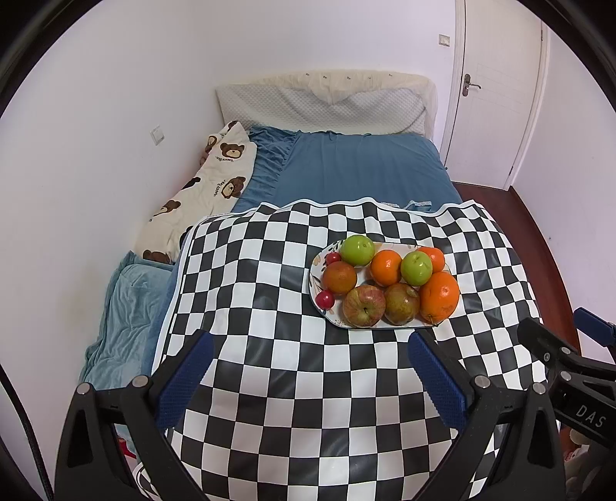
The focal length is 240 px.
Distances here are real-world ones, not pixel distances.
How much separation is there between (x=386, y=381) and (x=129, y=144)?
1.20m

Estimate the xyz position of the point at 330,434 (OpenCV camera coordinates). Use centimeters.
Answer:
(2.8, 22.0, 24.2)

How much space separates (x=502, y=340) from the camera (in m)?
0.29

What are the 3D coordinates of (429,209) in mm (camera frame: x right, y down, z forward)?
(338, -144, 593)

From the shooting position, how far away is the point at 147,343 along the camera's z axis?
37.8cm

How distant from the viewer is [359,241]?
35.7 cm

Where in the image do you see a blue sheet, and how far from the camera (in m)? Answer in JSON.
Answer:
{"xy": [358, 170], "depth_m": 1.133}

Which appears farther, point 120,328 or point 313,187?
point 313,187

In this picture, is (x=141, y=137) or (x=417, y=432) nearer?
(x=417, y=432)

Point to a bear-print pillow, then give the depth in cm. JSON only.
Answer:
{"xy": [200, 193], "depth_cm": 105.9}

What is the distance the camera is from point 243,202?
1.08 metres

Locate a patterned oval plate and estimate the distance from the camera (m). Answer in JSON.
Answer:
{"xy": [317, 266], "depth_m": 0.385}

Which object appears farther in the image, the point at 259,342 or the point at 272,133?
the point at 272,133

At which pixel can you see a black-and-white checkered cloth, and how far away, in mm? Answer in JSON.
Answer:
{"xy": [250, 293], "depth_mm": 353}

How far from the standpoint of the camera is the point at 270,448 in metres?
0.22

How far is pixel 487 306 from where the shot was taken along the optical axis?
1.121 ft

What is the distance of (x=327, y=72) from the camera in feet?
3.84

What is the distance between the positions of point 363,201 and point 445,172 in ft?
3.14

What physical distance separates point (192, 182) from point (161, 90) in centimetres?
56.6

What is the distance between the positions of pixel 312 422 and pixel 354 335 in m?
0.14

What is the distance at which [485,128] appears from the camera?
1.24 m
